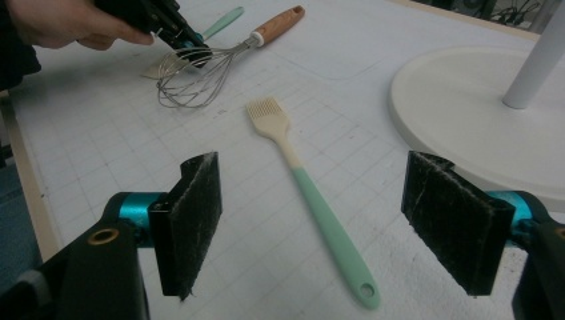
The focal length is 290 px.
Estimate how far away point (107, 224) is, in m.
0.066
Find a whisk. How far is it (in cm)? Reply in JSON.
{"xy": [189, 90], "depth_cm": 31.8}
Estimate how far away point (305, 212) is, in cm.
20.4
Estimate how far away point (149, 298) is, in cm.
17.2
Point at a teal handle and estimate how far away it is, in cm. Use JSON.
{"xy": [352, 266], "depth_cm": 17.0}
